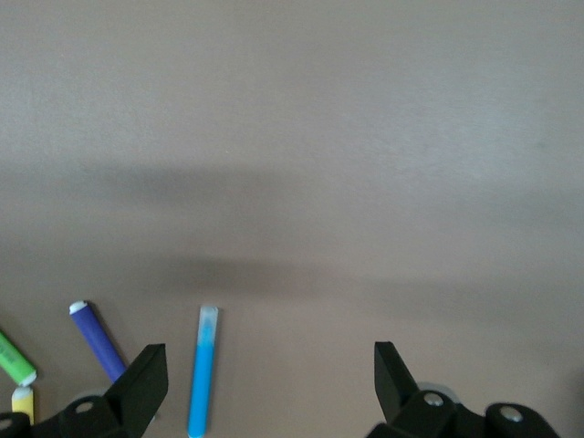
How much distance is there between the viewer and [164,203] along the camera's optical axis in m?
0.305

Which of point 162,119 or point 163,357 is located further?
point 162,119

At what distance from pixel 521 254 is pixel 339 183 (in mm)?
168

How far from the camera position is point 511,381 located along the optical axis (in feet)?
1.049

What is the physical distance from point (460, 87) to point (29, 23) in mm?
351

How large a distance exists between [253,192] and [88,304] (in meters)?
0.186

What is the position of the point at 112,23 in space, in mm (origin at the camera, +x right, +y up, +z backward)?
(-146, 159, -282)

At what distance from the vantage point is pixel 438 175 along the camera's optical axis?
11.51 inches

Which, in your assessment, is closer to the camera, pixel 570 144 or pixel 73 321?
pixel 570 144

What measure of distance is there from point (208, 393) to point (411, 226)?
0.239 m

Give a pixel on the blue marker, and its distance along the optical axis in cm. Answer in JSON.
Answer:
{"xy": [203, 370], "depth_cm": 31.9}

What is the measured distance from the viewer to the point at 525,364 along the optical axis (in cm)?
31.7

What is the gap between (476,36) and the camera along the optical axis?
0.899 ft

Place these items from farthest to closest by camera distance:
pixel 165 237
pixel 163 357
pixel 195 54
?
pixel 165 237 → pixel 195 54 → pixel 163 357

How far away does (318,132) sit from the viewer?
0.290 meters

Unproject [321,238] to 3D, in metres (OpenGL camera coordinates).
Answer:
(0.024, -0.016, -0.305)

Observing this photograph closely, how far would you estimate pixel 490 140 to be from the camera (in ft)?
0.939

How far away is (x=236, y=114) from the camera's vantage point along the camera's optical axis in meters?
0.290
